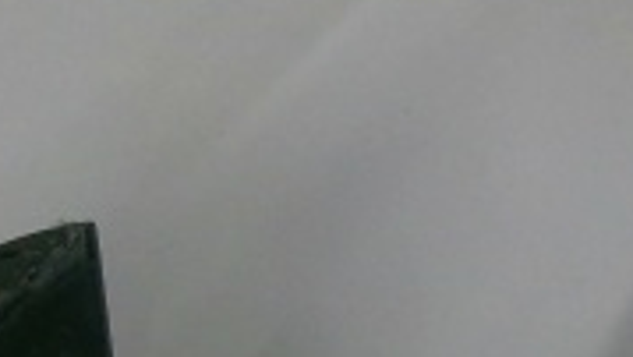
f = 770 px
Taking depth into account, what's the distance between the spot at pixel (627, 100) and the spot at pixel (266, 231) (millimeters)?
77 millimeters

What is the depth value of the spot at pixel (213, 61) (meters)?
0.157 meters

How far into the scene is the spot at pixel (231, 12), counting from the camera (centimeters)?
16.3 centimeters

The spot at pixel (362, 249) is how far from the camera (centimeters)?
13.4 centimeters

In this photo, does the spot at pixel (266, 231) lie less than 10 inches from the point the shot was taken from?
yes

